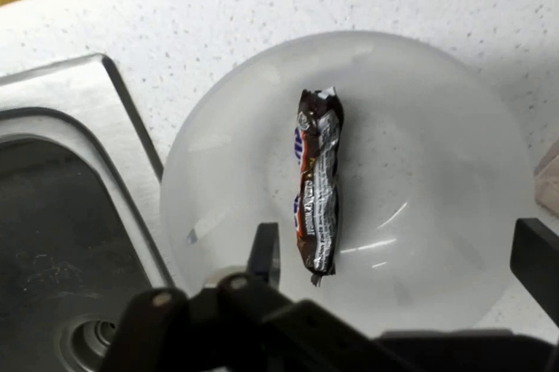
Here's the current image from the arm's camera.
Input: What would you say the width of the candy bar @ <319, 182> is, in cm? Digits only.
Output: 2.6
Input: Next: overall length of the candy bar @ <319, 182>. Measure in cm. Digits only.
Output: 13.5
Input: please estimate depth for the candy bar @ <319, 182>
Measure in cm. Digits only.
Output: 28.9
